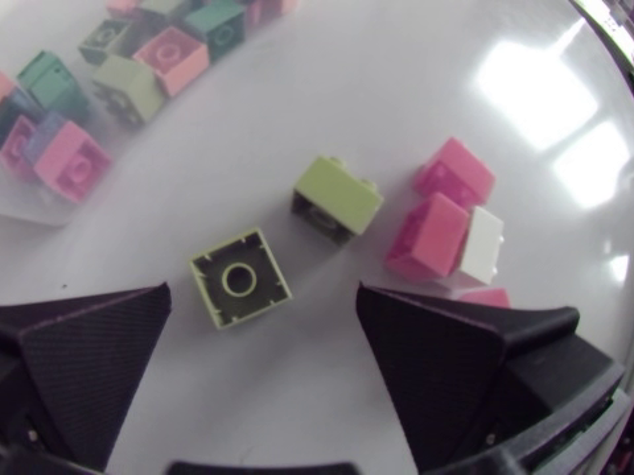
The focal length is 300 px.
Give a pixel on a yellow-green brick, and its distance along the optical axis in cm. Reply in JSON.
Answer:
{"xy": [238, 276], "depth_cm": 11.6}

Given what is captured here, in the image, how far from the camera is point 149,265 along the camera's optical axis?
0.128 m

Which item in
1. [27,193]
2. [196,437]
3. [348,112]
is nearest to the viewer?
[27,193]

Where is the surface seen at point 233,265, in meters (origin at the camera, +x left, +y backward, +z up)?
(0.032, -0.113, -0.011)

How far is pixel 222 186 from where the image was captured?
14.1 cm

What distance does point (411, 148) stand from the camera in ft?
0.528

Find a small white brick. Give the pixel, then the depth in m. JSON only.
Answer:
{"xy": [485, 244], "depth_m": 0.121}

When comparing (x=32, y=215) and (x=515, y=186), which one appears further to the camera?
(x=515, y=186)

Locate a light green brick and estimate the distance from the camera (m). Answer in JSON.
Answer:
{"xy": [337, 198], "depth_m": 0.114}

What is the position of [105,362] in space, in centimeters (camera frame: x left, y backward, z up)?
(5.3, -5.9, -3.4)

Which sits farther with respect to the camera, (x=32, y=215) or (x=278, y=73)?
(x=278, y=73)

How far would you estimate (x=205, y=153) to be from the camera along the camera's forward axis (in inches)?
5.64

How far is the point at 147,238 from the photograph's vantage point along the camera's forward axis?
0.427 ft

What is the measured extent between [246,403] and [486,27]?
1.194 ft

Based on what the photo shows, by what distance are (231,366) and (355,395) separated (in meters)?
0.061

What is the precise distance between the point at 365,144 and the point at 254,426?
0.155 metres

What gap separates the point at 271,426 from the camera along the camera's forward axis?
0.122m

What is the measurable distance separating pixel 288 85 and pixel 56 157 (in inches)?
5.17

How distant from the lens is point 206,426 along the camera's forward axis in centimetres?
11.7

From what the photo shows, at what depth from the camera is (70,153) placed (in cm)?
9.6
